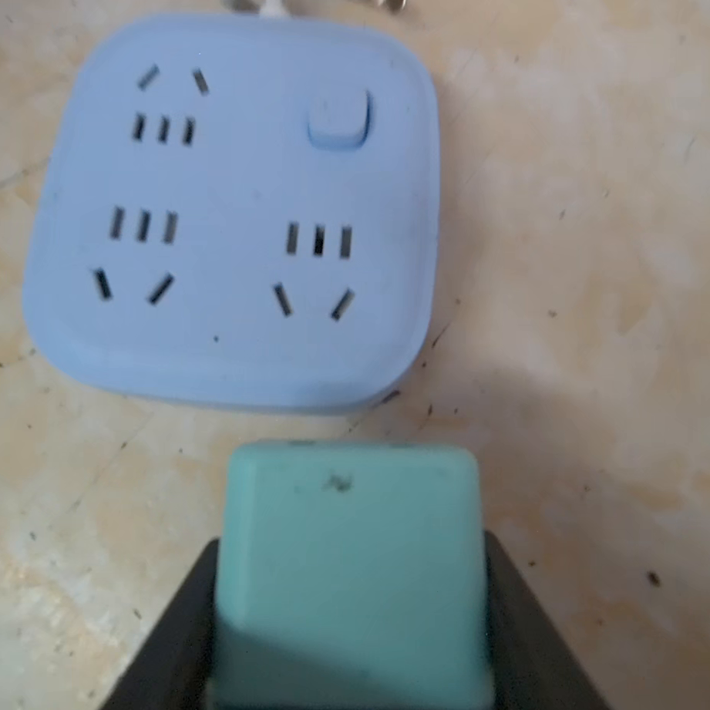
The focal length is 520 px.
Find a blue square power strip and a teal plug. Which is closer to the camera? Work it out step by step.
Blue square power strip: pixel (240, 210), depth ≈ 12.6 cm
Teal plug: pixel (351, 505), depth ≈ 7.5 cm
Depths: 7.5 < 12.6
Closer to the camera: teal plug
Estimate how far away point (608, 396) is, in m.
0.143
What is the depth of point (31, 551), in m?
0.132
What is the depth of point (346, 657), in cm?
6.8
